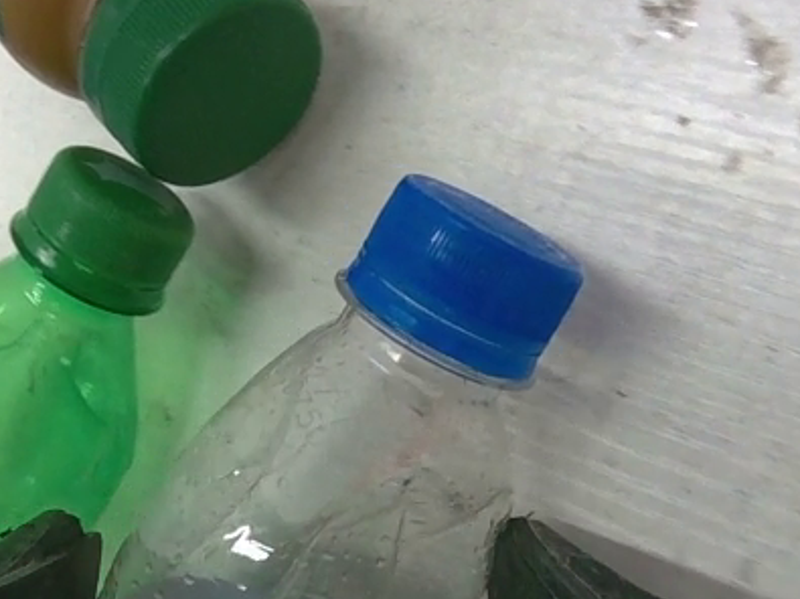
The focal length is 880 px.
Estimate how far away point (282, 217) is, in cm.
18.1
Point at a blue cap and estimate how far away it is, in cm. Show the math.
Position in the image: (462, 276)
Edge pixels: (373, 230), (555, 331)
Apparent span = √((555 - 373)² + (331 - 230)²) = 208 px
Real span ≈ 3.0 cm
Distance from the camera = focal length · real span / apparent span = 880 · 3.0 / 208 = 12.7 cm
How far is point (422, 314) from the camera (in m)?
0.120
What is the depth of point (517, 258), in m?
0.117
